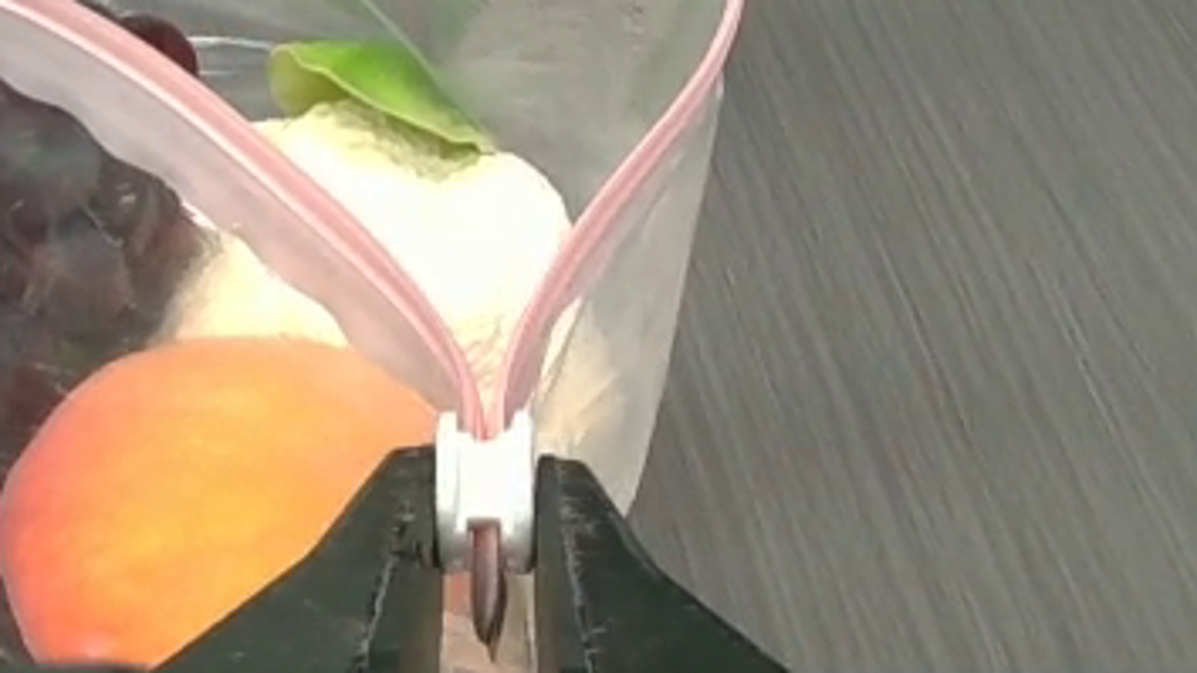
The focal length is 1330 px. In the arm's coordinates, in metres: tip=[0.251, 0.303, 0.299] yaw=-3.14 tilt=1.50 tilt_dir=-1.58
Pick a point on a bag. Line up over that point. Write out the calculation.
Bag: pixel (150, 136)
Where the gripper would land: (487, 496)
Offset right in the image ~ -0.042 m
Offset up in the image ~ 0.031 m
Image right, in the arm's axes = (cos(yaw), sin(yaw)) = (cos(-3.14), sin(-3.14)) = (-1.000, -0.002)
Image up, in the arm's axes = (-sin(yaw), cos(yaw)) = (0.002, -1.000)
Move = offset right * image right + offset up * image up = -0.042 * (-1.000, -0.002) + 0.031 * (0.002, -1.000) = (0.042, -0.031) m
Target = tip + move = (0.251, 0.303) + (0.042, -0.031) = (0.293, 0.272) m
Distance to move = sqrt(0.042**2 + (-0.031)**2) = 0.052 m
Already lined up (within 0.02 m)? 0.052 >= 0.02, so no
